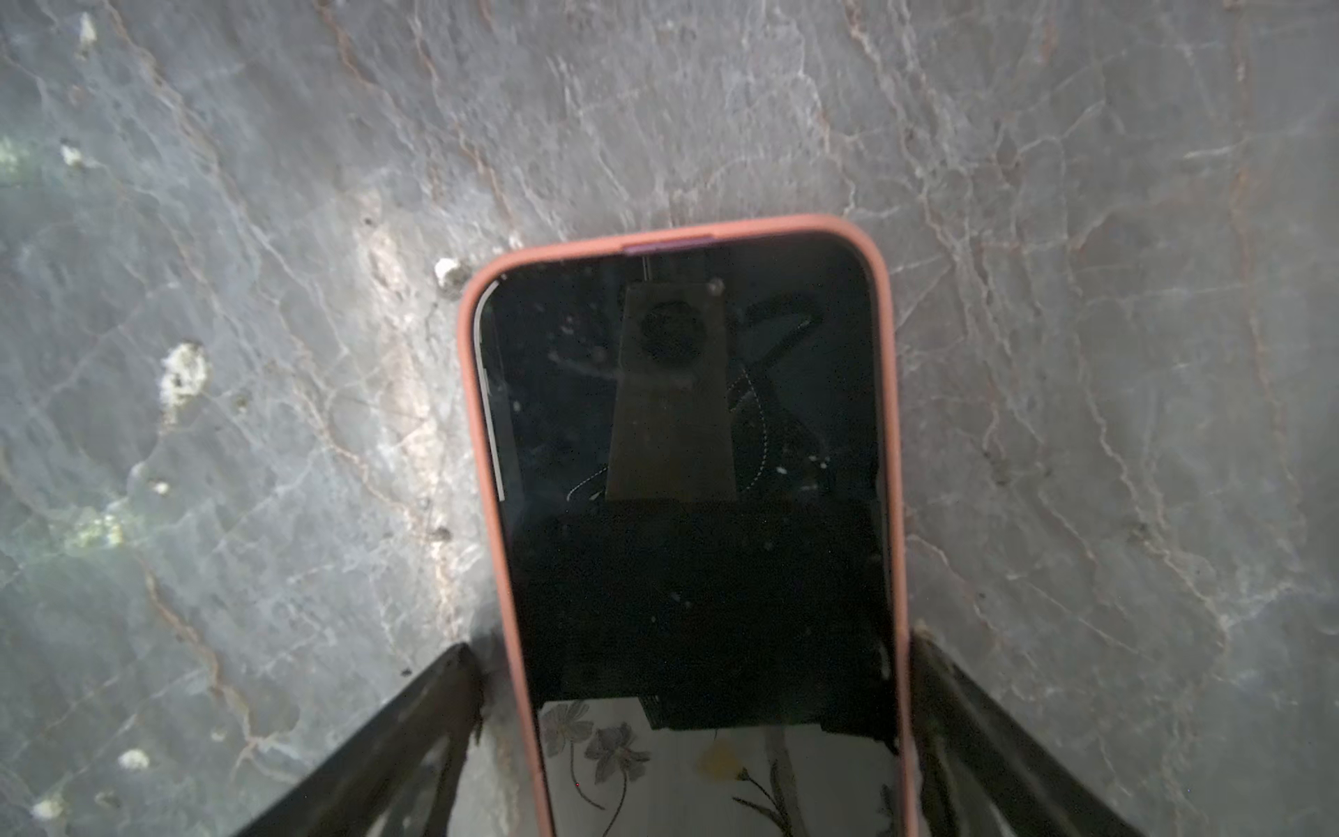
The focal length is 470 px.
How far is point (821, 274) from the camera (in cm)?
8.3
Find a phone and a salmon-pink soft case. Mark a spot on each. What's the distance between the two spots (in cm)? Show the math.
Phone: pixel (681, 376), depth ≈ 8.5 cm
Salmon-pink soft case: pixel (499, 268), depth ≈ 8.0 cm
Offset across the image ≈ 3.5 cm
Depth offset = 8.5 - 8.0 = 0.5 cm
Distance = sqrt(offset across the image^2 + depth offset^2) = sqrt(3.5^2 + 0.5^2) = 3.5 cm
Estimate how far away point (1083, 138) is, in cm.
9.1
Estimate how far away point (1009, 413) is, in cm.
9.7
